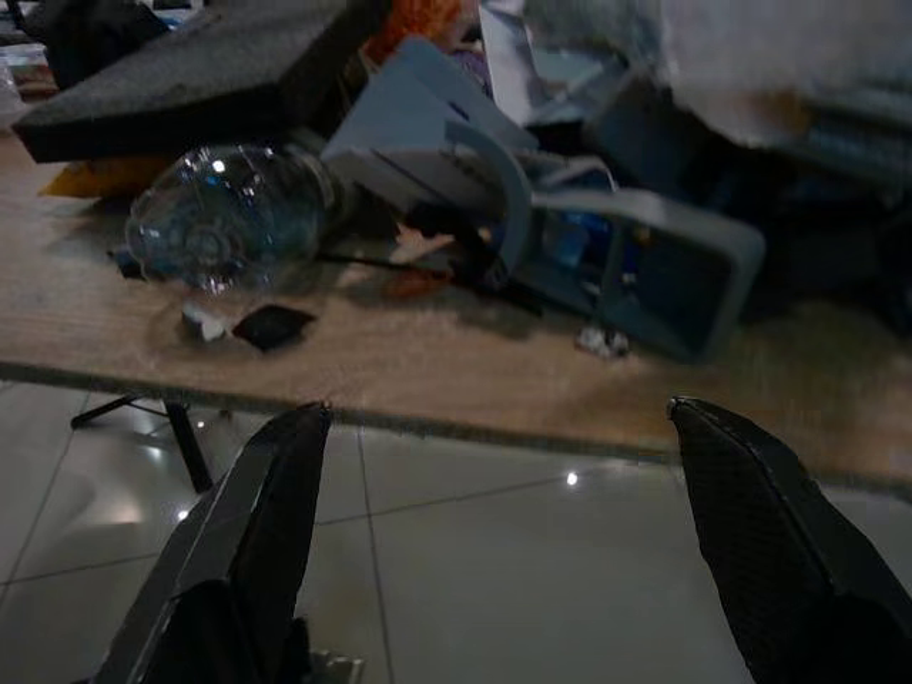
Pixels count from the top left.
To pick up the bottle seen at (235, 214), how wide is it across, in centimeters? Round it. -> 5 cm
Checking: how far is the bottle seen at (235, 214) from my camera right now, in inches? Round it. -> 9 in
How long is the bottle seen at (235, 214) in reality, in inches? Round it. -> 3 in
